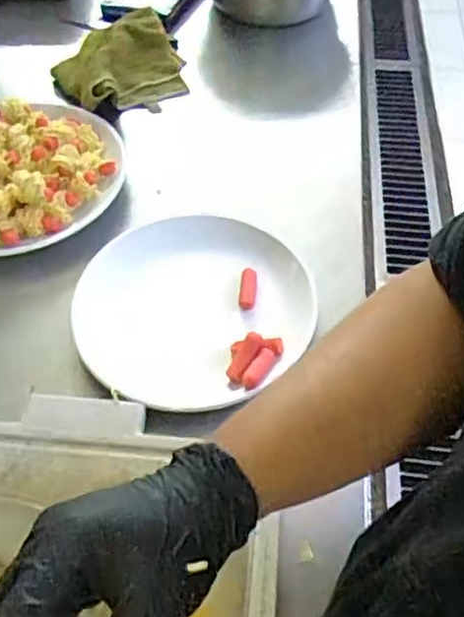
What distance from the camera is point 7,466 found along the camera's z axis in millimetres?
557

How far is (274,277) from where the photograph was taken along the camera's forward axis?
0.683m

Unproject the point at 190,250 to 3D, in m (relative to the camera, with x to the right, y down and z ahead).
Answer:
(-0.043, -0.060, 0.694)

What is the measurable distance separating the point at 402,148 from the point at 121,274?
5.401ft

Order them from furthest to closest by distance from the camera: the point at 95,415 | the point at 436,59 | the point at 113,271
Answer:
the point at 436,59 > the point at 113,271 > the point at 95,415

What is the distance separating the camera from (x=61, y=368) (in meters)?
0.727

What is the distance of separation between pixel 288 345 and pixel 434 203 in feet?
5.265

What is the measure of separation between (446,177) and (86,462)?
6.023 ft

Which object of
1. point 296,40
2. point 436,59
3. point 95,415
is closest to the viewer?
point 95,415

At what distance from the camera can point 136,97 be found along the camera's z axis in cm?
87.6

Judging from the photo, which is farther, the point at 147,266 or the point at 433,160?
the point at 433,160

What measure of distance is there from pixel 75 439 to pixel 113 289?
162 millimetres

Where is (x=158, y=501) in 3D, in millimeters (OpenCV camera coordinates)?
(-33, 85, 305)

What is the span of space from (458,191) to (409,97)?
353 mm

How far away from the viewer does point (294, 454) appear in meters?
0.371

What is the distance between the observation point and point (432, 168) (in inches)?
82.86

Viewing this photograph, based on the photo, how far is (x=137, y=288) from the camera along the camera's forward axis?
67.4cm

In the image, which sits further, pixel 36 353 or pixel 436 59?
pixel 436 59

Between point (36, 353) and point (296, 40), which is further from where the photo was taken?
point (296, 40)

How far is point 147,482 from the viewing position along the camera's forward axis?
1.085 feet

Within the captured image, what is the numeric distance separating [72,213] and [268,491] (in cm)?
46.4

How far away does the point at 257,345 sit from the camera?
2.046 ft

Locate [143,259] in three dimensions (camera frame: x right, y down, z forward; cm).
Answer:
(-9.1, -5.0, 68.4)
